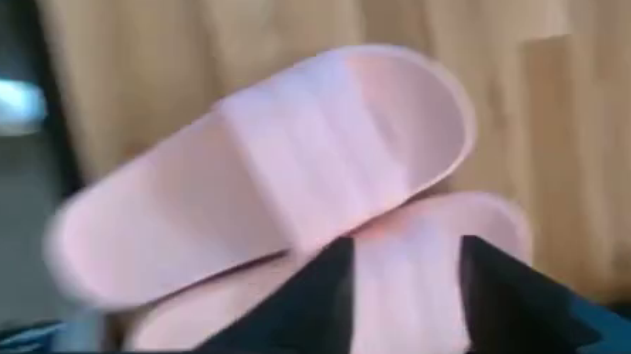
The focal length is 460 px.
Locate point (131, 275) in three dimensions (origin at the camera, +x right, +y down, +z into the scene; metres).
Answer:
(-0.111, 0.060, 0.294)

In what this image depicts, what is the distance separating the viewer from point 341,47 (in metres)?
0.285

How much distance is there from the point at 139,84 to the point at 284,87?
95 mm

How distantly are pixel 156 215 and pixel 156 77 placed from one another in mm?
86

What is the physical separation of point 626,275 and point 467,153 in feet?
0.480

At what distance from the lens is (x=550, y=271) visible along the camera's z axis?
11.76 inches

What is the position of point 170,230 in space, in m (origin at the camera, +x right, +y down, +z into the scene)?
(-0.088, 0.033, 0.295)

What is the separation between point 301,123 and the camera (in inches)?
10.67

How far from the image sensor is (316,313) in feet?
0.224

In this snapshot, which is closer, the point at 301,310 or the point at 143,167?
the point at 301,310

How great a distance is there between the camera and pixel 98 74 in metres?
0.300

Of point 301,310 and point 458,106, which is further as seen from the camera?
point 458,106

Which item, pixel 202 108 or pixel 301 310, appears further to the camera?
pixel 202 108

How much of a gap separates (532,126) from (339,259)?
0.243 meters

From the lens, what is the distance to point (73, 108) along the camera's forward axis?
12.00 inches

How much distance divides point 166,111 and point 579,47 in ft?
0.873

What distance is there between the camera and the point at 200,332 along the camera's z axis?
0.965 ft

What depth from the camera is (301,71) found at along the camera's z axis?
27.5 centimetres

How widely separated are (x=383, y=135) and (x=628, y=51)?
17.1cm

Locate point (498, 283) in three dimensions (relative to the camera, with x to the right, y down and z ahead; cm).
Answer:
(3.2, 1.9, 7.8)

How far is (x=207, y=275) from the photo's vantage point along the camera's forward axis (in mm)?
294
